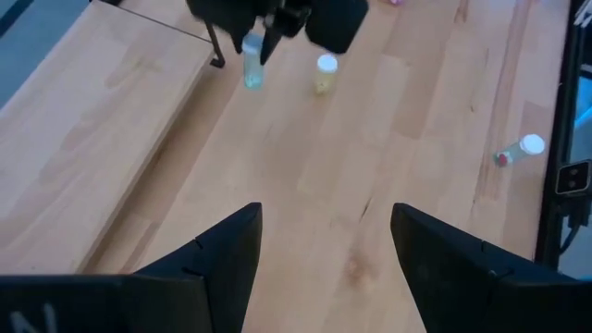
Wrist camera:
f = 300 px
[request] In a photo editor, should I drag the small white-capped bottle at pixel (529, 147) left or right to bring it horizontally closer to the yellowish bottle at pixel (326, 84)?
[reply] left
[request] Suppose the image is mirrored top-to-bottom; is the small white-capped bottle at pixel (529, 147) then positioned higher in it than the yellowish bottle at pixel (326, 84)?
[reply] yes
[request] Pulling a string tight with the small white-capped bottle at pixel (529, 147) as the anchor and the yellowish bottle at pixel (326, 84) as the far end, which way does it stretch in the image, right or left?
[reply] left
[request] Suppose the picture is drawn on a screen starting at its top row. Which shows up first, the small white-capped bottle at pixel (529, 147) or the yellowish bottle at pixel (326, 84)?
[reply] the yellowish bottle
